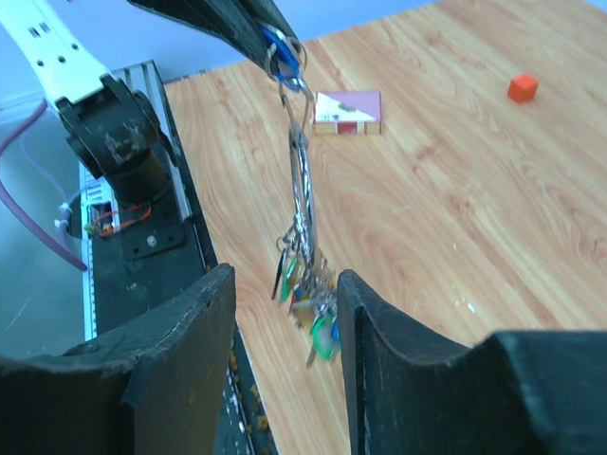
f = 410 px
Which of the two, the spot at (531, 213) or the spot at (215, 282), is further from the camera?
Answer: spot at (531, 213)
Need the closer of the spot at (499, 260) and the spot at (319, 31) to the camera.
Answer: spot at (499, 260)
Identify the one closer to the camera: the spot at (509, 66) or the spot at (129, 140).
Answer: spot at (129, 140)
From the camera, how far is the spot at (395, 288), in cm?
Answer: 40.3
